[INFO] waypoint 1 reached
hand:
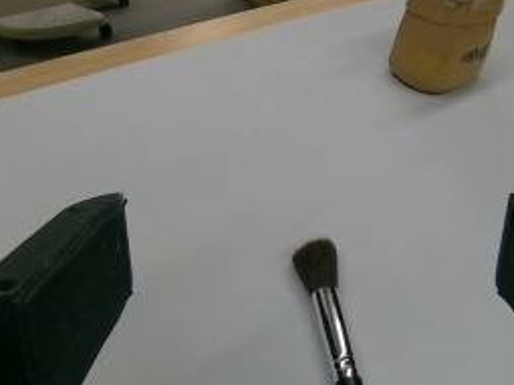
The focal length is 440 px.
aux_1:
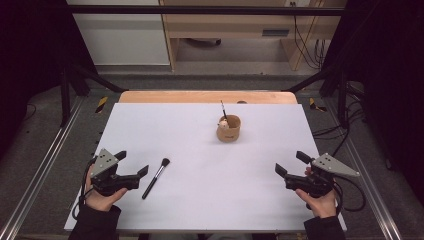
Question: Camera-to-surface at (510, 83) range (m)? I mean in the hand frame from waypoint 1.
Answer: 0.376 m or so.

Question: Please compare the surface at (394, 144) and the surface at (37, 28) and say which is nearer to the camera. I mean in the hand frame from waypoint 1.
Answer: Closer: the surface at (394, 144)

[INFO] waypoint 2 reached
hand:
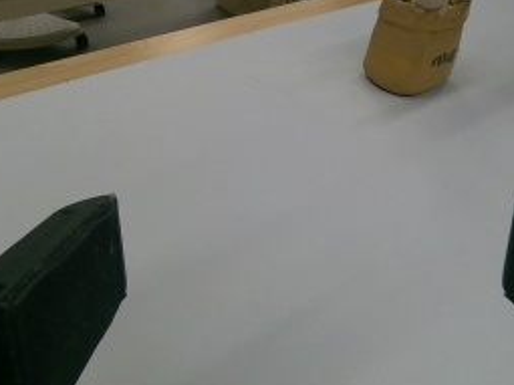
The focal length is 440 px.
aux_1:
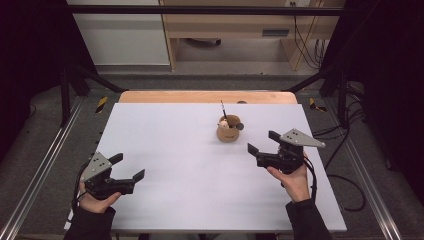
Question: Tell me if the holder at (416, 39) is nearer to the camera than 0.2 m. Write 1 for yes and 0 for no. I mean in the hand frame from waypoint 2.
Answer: 0

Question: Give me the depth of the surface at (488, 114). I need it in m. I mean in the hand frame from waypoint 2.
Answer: About 0.366 m from the camera.

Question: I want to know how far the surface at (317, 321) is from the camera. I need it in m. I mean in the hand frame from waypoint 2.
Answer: 0.227 m from the camera.

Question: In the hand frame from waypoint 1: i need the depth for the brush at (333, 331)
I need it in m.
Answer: Roughly 0.208 m.

